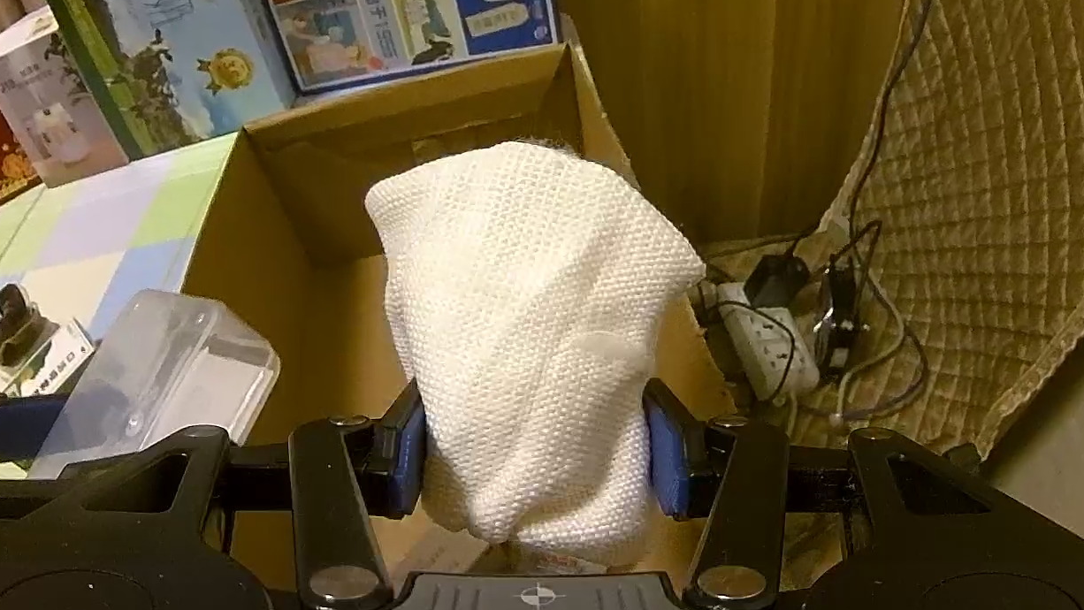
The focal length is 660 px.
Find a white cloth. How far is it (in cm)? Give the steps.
Location: (536, 274)
Endpoints: (469, 531), (553, 149)
Size in the image = √((553 - 469)² + (531 - 149)²) = 391 px
True size ≈ 7.2 cm
Depth = focal length × true size / size in the image = 660 × 7.2 / 391 = 12.2 cm
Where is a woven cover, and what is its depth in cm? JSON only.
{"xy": [1061, 94], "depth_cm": 43.2}
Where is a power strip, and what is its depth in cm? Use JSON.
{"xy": [761, 346], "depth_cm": 67.3}
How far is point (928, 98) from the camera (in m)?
0.633
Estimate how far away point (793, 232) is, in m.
0.982
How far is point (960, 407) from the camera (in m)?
0.598
